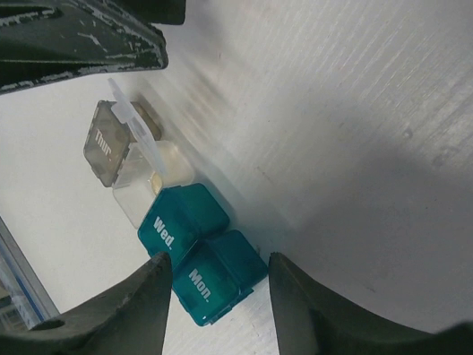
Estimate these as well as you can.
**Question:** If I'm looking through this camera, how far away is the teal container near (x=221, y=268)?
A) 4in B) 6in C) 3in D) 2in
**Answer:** B

